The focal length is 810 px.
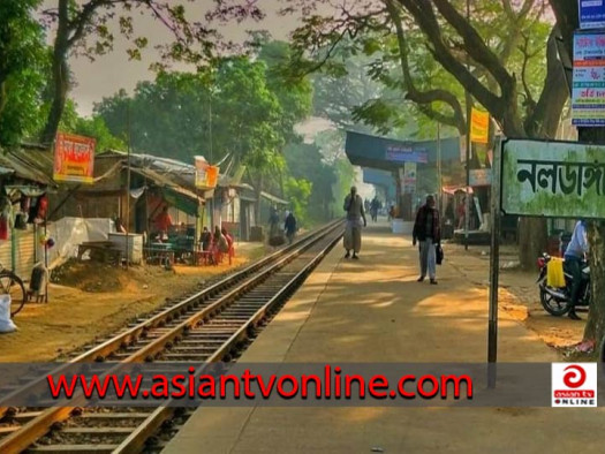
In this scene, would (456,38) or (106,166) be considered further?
(456,38)

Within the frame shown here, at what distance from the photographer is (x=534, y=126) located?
18.1m

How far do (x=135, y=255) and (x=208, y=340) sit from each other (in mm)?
10808

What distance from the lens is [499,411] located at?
20.1 ft

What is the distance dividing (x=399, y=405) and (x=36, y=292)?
10.0m

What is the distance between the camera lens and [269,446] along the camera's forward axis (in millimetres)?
5312

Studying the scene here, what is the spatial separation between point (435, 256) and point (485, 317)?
4630 millimetres

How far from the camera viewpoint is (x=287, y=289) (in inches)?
667

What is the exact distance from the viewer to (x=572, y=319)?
37.6ft

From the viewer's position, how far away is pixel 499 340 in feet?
31.0

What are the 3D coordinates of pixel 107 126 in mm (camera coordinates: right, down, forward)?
(-11110, -5751, 46242)

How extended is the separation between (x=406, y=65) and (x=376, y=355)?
47.0 feet

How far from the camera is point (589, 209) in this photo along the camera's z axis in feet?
22.0

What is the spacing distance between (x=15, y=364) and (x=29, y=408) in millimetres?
2378

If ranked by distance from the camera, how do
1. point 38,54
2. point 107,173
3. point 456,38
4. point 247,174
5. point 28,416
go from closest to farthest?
point 28,416, point 38,54, point 107,173, point 456,38, point 247,174

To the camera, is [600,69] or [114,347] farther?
[114,347]

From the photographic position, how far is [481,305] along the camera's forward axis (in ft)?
41.4

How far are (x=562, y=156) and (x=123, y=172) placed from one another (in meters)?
18.1

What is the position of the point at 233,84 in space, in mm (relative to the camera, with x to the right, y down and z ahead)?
(-3502, -7207, 41060)

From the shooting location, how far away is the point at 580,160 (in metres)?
6.67

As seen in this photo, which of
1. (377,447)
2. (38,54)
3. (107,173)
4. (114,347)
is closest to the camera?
(377,447)

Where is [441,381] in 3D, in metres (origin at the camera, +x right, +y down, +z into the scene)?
(1.21, 1.34, 7.03)

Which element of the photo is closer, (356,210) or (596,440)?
(596,440)
